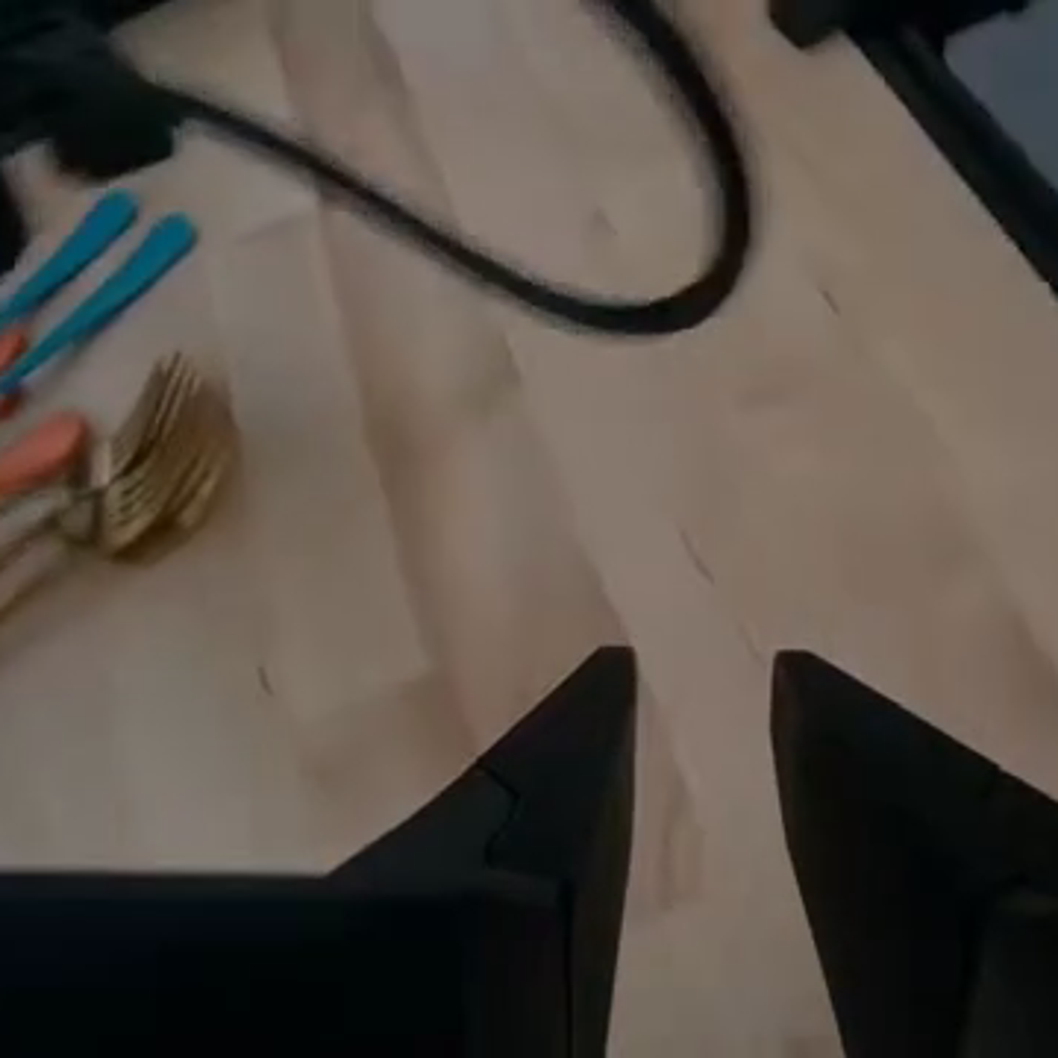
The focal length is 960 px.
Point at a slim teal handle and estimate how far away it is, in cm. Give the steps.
Location: (166, 248)
Opposite edges: (8, 392), (189, 223)
Size in pixels = √((189 - 8)² + (392 - 223)²) = 248 px
Actual size ≈ 8.7 cm
Distance = focal length · actual size / size in pixels = 960 · 8.7 / 248 = 33.7 cm
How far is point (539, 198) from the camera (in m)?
0.323
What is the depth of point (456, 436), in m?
0.287
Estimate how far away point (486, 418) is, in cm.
28.7
